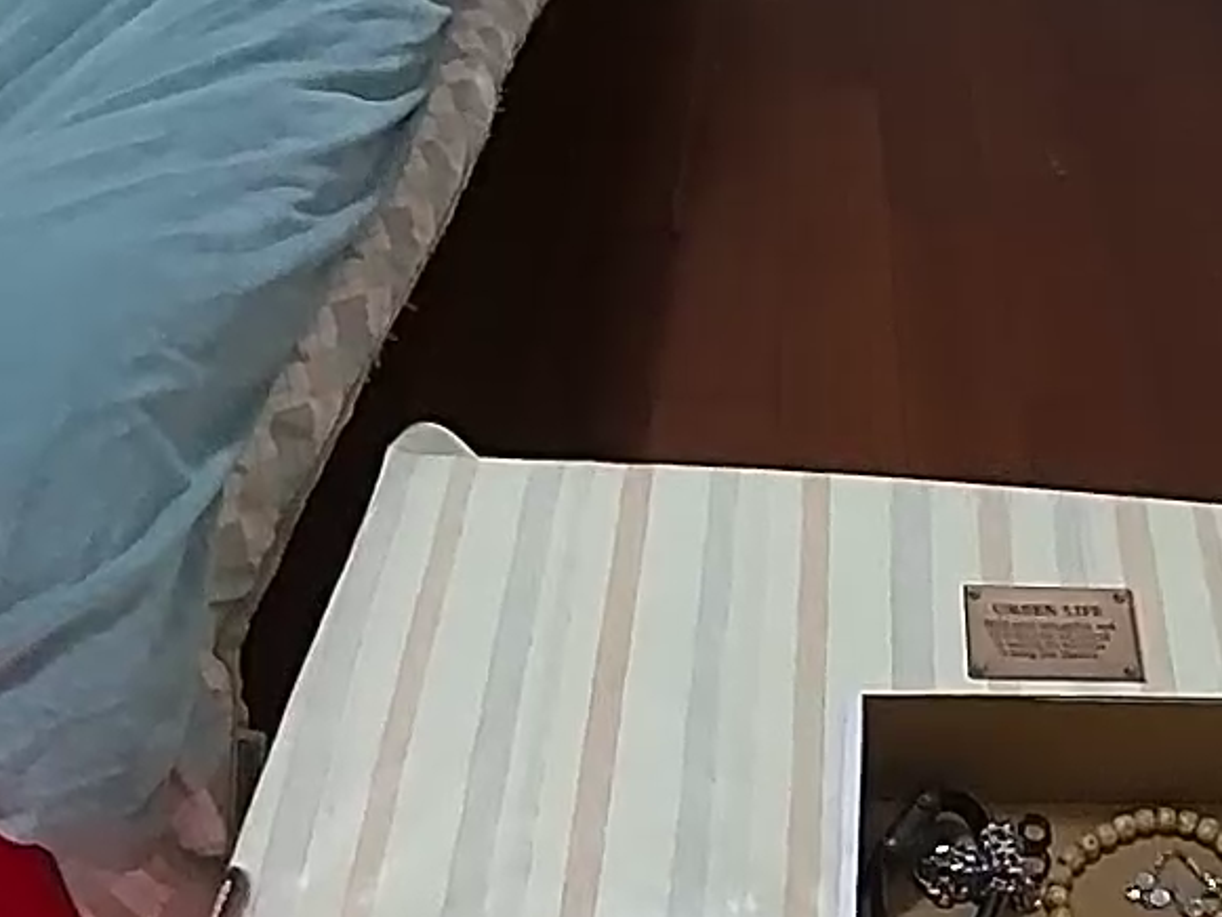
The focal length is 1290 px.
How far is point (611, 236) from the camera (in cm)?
145.9
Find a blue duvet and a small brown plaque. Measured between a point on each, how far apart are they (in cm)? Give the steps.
Blue duvet: pixel (26, 32), depth ≈ 68.7 cm
Small brown plaque: pixel (1021, 629), depth ≈ 54.1 cm
Difference across the image ≈ 71.5 cm
Depth difference = 68.7 − 54.1 = 14.6 cm
Total distance = √(difference across the image² + depth difference²) = √(71.5² + 14.6²) = 73.0 cm
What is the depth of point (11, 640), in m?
0.44
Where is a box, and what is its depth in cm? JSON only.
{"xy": [1067, 754], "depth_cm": 45.8}
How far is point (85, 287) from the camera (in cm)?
49.6
